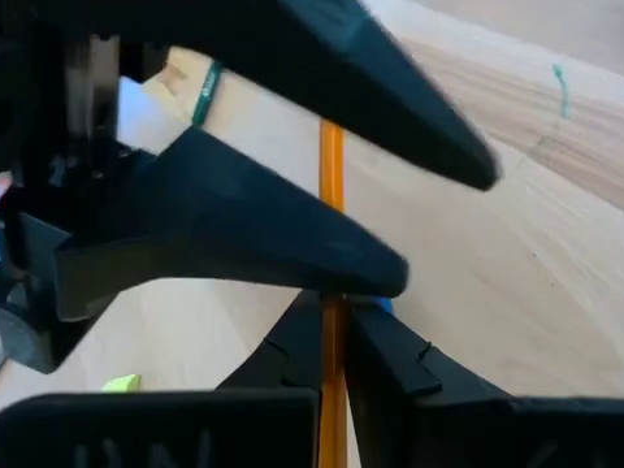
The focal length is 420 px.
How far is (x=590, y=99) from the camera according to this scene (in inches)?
6.57

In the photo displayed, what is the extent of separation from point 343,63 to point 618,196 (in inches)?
5.17

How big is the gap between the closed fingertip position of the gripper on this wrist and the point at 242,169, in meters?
0.045

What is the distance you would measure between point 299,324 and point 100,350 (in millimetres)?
202

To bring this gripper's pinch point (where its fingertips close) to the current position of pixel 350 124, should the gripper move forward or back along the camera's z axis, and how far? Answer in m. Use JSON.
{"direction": "back", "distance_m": 0.040}

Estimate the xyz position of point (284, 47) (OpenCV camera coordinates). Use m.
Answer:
(-0.004, -0.028, 0.062)

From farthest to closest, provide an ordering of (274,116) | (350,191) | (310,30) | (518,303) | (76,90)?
(274,116) → (350,191) → (518,303) → (76,90) → (310,30)

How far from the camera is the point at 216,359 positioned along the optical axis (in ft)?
0.645

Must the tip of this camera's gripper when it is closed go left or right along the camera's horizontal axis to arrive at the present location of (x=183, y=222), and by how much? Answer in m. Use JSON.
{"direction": "left", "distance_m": 0.037}

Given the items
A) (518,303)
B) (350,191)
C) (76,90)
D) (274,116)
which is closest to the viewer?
(76,90)

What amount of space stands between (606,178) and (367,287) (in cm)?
11.1

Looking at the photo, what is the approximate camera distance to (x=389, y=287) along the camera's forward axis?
100 millimetres

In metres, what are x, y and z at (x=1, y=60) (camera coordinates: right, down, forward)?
(-0.051, -0.029, 0.068)

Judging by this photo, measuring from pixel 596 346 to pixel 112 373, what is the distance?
0.222 metres

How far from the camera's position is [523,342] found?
0.140m

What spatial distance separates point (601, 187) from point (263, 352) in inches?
5.56

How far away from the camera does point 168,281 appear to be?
0.237 metres

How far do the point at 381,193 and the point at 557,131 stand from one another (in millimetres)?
73

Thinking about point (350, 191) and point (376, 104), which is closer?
point (376, 104)

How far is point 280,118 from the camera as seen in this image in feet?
0.828

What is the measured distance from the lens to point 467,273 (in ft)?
0.523

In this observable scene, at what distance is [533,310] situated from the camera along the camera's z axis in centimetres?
14.3

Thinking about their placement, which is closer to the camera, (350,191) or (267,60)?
(267,60)

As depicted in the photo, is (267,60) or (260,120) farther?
(260,120)

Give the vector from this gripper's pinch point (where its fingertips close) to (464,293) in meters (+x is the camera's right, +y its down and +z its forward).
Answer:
(0.049, 0.002, 0.047)

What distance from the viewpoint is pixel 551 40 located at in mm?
188

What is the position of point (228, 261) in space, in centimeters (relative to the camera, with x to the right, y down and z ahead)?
(-1.9, 0.6, 9.5)
